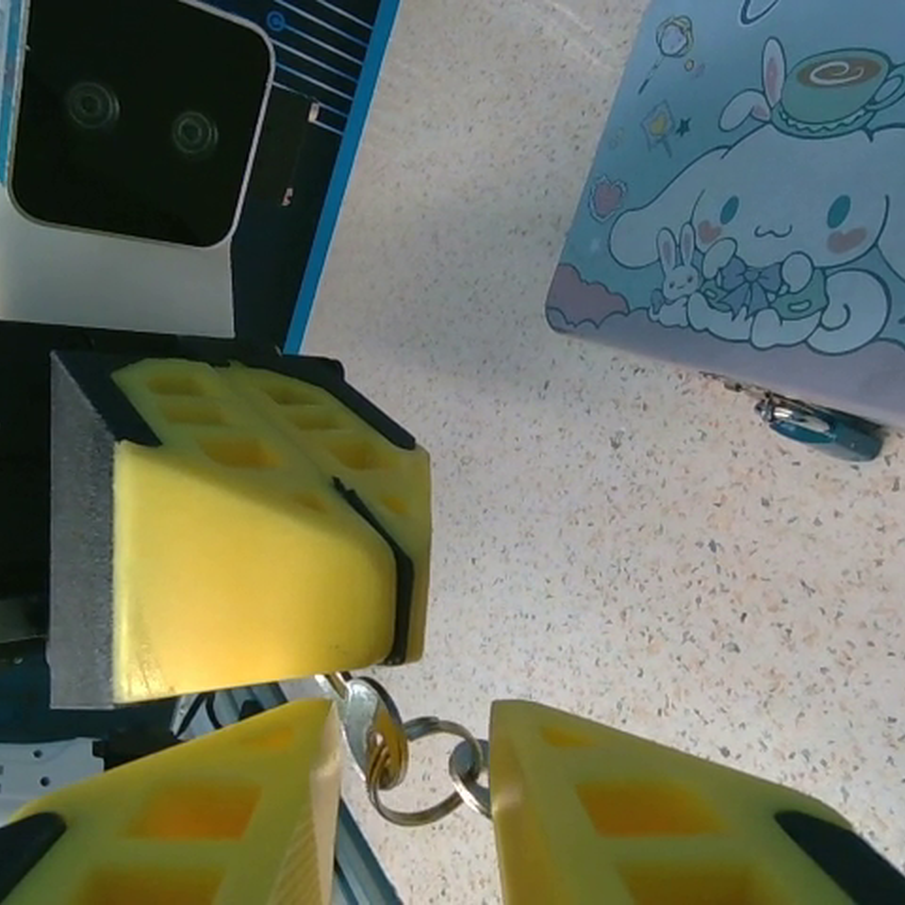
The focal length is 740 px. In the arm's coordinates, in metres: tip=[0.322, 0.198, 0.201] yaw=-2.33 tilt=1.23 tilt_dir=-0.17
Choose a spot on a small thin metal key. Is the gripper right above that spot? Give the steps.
Small thin metal key: pixel (351, 698)
Where the gripper would land: right of the image
Offset right in the image ~ -0.006 m
Offset up in the image ~ 0.005 m
Image right, in the arm's axes = (cos(yaw), sin(yaw)) = (cos(-2.33), sin(-2.33)) = (-0.688, -0.725)
Image up, in the arm's axes = (-sin(yaw), cos(yaw)) = (0.725, -0.688)
Move = offset right * image right + offset up * image up = -0.006 * (-0.688, -0.725) + 0.005 * (0.725, -0.688) = (0.008, 0.001) m
New position = tip + move = (0.322, 0.198) + (0.008, 0.001) = (0.330, 0.199) m
Length of the move = sqrt(0.008**2 + 0.001**2) = 0.008 m
Lined up (within 0.02 m)? 0.008 < 0.02, so yes
